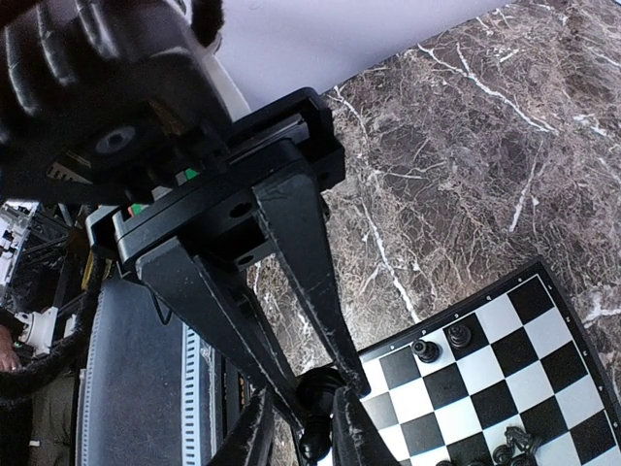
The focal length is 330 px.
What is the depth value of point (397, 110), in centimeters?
42.8 cm, roughly.
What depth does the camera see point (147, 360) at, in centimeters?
48.9 cm.
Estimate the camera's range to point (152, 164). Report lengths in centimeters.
About 6.3 cm.
